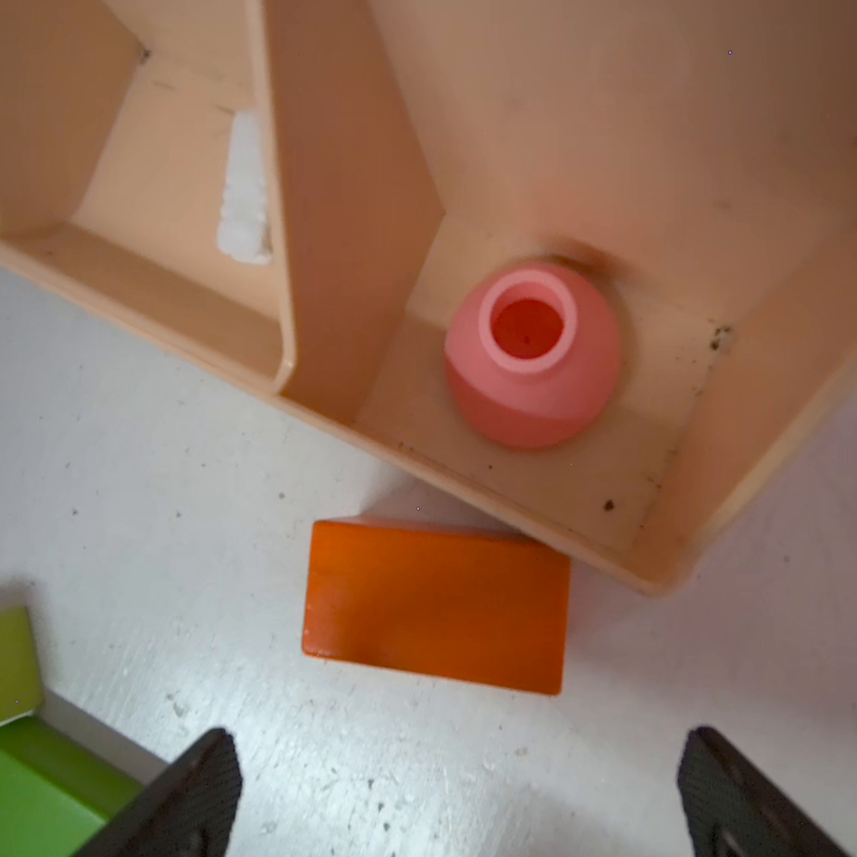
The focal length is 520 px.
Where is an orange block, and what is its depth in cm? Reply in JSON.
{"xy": [438, 603], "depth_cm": 11.8}
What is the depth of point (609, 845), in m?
0.14
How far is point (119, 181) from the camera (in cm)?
13.5
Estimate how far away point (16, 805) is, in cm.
14.6
